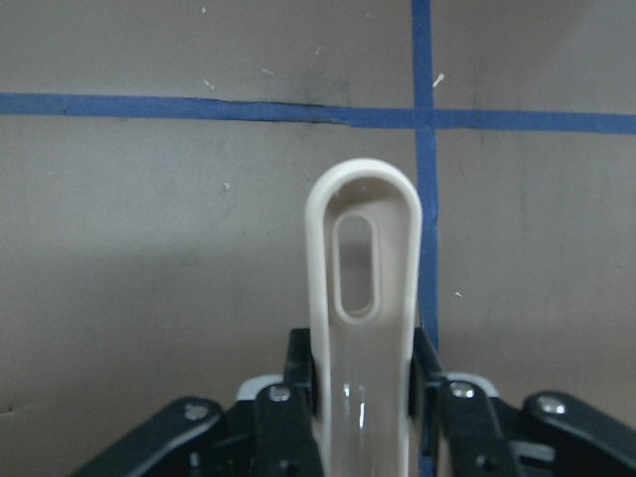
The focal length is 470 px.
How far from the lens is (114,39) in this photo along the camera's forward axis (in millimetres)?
216

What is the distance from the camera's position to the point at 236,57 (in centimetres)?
22.1

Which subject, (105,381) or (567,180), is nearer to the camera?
(105,381)

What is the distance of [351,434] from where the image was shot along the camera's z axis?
0.525 ft

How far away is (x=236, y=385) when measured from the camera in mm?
216

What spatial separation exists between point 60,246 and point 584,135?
0.854 feet

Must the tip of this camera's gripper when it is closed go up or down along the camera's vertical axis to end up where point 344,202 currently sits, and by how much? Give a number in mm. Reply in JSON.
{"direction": "up", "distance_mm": 49}

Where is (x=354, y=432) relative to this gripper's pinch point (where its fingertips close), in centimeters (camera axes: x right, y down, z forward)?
(-0.2, 2.9, 0.0)

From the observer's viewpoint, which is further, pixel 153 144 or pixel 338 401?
pixel 153 144

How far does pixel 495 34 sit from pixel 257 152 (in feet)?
0.44

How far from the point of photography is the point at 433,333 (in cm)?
22.5

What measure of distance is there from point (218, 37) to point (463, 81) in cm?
12.1

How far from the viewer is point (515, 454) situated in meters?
0.08

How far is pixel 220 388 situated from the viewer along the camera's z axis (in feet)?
0.71

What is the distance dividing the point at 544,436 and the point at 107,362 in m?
0.18

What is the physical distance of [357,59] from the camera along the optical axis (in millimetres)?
226

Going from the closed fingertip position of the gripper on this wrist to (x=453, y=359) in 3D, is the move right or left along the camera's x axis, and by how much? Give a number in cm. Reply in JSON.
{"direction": "right", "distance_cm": 5.1}

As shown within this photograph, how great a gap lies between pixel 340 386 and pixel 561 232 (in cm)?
14.7

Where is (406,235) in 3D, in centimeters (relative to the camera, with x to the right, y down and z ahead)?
(2.3, -0.1, 13.4)

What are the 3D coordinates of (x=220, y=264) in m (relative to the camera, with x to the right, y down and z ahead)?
(-0.049, 0.013, 0.217)

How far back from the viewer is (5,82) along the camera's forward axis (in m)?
0.21

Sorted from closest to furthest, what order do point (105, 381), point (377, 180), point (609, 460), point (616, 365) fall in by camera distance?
1. point (609, 460)
2. point (377, 180)
3. point (105, 381)
4. point (616, 365)

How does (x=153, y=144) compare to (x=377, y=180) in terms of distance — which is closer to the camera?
(x=377, y=180)

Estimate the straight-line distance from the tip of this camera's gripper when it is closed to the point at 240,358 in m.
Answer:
0.08

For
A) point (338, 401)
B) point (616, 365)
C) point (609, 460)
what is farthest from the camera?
point (616, 365)

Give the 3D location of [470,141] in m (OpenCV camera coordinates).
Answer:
(0.072, -0.047, 0.231)

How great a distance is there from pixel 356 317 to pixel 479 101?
0.453ft
